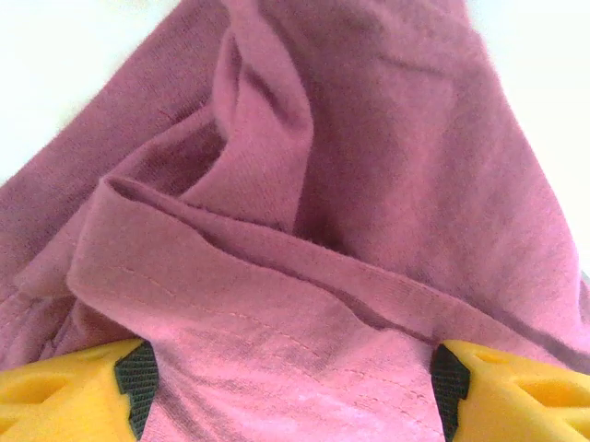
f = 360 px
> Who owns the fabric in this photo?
Can't tell from the photo.
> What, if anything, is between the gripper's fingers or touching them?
The fingers are apart, with pinkish fabric lying between them, and it isn't clear whether they touch it.
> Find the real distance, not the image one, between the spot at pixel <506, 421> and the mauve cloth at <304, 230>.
5.6 cm
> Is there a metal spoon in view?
No, there is no metal spoon in view.
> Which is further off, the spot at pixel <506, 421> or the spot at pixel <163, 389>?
the spot at pixel <163, 389>
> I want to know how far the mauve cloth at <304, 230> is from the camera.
9.2 cm
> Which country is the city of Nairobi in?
Kenya
